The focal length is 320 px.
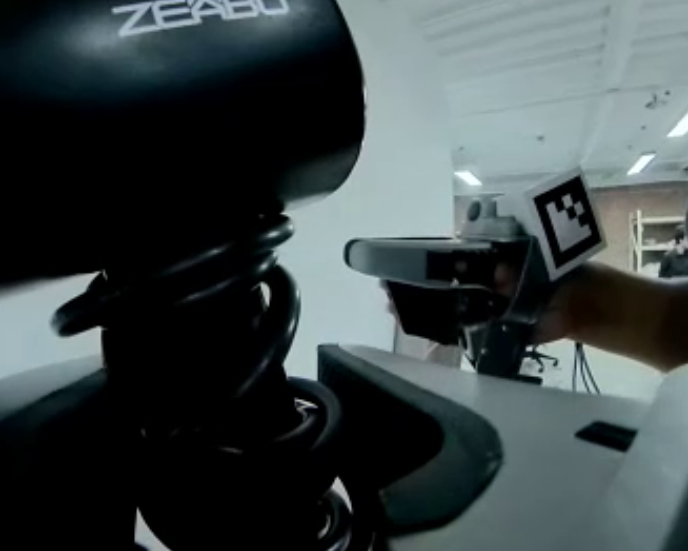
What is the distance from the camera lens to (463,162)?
15.309 feet

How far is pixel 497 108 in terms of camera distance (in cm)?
287.1

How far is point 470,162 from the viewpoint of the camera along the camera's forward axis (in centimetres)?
468.2

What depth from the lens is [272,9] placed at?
0.060 m

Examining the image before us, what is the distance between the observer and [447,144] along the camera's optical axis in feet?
6.938

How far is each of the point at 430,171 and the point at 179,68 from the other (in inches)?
74.11

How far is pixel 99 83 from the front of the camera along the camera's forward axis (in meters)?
0.043

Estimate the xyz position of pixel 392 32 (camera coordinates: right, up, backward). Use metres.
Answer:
(0.333, 1.190, -1.377)

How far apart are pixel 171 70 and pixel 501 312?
281mm

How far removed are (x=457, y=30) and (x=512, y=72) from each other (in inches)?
30.68

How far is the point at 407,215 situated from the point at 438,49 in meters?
1.367

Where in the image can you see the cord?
(257, 350)

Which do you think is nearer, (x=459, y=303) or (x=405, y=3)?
(x=459, y=303)

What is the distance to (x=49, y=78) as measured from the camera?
36 mm

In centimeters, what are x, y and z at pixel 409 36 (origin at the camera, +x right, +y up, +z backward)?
(47.4, 132.1, -157.7)

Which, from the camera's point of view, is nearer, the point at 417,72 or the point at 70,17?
the point at 70,17

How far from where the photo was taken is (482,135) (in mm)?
3608

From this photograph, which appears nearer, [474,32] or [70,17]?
[70,17]
